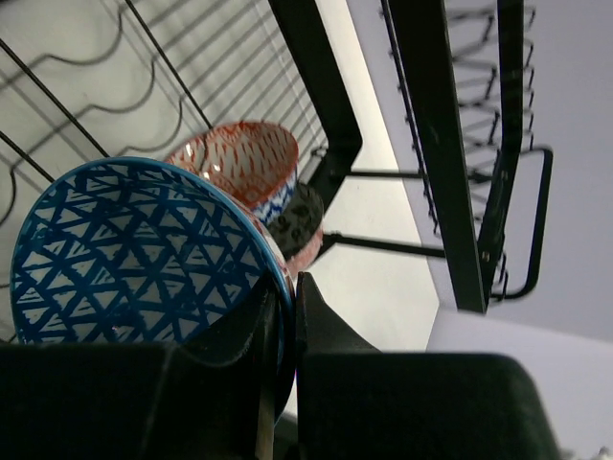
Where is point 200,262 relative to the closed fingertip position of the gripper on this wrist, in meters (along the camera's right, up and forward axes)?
(-0.040, 0.005, 0.016)

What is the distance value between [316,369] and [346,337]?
50 millimetres

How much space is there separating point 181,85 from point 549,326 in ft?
3.360

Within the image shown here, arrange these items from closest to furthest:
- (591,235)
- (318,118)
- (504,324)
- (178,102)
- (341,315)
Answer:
(178,102) < (318,118) < (341,315) < (591,235) < (504,324)

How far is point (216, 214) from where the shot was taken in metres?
0.153

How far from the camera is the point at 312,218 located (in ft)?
1.007

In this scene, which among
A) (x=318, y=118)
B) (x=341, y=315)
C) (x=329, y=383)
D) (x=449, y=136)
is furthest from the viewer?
(x=341, y=315)

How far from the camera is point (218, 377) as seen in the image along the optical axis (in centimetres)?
4.5

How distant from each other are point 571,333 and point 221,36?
3.394ft

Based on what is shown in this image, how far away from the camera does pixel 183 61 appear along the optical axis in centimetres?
32.4

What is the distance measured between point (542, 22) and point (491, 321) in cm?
79.9

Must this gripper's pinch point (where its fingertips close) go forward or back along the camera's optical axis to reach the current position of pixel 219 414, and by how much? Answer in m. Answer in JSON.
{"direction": "back", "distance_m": 0.101}

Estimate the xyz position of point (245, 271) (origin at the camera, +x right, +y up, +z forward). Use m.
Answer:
(-0.025, -0.016, 0.157)

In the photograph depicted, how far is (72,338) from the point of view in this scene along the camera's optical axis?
158 millimetres

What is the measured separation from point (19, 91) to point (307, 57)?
0.943 ft

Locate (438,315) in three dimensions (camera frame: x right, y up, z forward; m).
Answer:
(0.392, -0.245, 1.102)

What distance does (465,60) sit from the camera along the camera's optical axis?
528mm

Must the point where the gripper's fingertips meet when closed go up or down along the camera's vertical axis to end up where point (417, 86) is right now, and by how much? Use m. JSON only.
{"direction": "up", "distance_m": 0.077}

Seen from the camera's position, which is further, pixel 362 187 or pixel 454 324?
pixel 454 324

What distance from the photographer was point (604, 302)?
0.788 metres

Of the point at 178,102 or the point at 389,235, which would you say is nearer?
the point at 178,102

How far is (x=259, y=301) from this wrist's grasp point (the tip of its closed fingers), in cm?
4.3

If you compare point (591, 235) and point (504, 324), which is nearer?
point (591, 235)

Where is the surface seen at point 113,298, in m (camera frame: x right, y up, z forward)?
(-0.086, -0.030, 0.168)

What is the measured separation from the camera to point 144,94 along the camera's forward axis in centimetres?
30.0

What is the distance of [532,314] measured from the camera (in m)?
0.936

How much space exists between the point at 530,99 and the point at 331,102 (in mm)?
301
